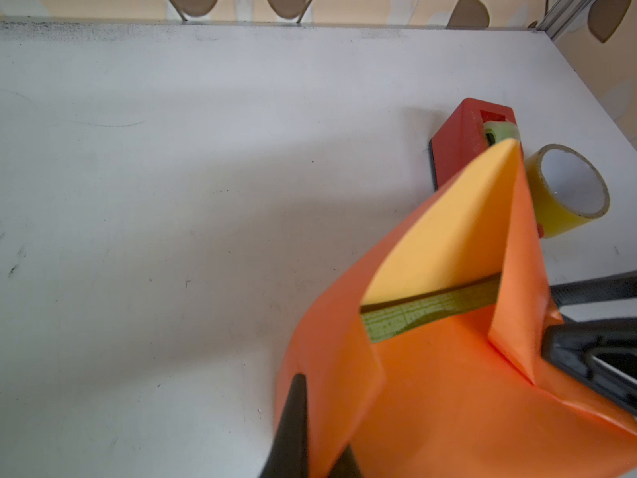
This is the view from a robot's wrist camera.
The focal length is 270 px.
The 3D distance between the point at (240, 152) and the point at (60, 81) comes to 19.8 cm.
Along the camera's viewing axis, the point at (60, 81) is 27.1 cm out.
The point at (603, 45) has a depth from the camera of 49.8 cm.
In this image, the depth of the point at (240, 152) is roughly 28.1 cm.
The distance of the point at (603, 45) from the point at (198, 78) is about 70.6 cm.
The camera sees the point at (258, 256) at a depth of 24.4 cm.
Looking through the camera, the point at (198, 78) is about 30.9 cm away.
